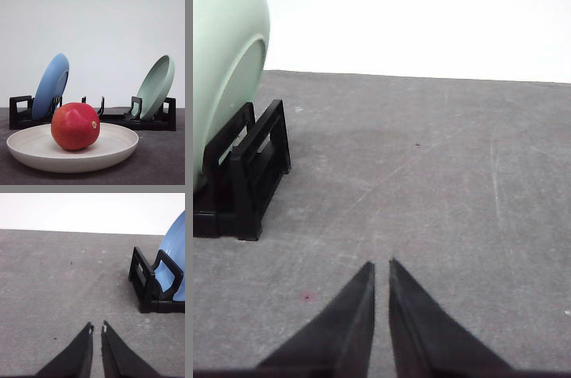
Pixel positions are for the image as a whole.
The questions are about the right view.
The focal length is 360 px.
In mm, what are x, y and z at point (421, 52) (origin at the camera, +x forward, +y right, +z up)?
(661, 72, 253)

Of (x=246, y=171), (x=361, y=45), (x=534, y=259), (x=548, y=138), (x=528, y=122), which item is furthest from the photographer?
(x=361, y=45)

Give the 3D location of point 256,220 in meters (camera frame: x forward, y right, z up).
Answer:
(0.293, -0.103, -0.026)

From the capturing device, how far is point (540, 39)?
0.64m

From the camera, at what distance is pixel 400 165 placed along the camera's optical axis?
408mm

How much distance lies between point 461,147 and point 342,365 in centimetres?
40.6

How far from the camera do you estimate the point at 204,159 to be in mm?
257

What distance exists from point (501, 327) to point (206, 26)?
0.26 m

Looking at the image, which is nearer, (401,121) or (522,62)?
(401,121)

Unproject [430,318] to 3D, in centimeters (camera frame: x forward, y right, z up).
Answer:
(8.5, 1.2, -3.1)

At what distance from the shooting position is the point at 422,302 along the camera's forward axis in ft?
0.31

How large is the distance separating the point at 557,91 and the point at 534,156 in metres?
0.29

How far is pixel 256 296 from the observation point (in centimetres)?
24.9

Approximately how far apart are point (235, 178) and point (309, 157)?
0.512 ft

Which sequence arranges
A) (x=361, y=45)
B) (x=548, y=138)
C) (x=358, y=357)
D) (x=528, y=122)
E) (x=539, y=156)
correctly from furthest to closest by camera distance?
(x=361, y=45)
(x=528, y=122)
(x=548, y=138)
(x=539, y=156)
(x=358, y=357)

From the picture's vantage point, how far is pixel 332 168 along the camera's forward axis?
39.7 centimetres

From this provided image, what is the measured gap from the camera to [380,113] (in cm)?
53.2

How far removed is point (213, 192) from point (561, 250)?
287mm

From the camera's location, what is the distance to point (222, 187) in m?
0.29

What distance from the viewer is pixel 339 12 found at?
63.1 cm

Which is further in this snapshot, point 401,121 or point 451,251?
point 401,121

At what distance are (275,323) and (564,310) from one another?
0.651ft
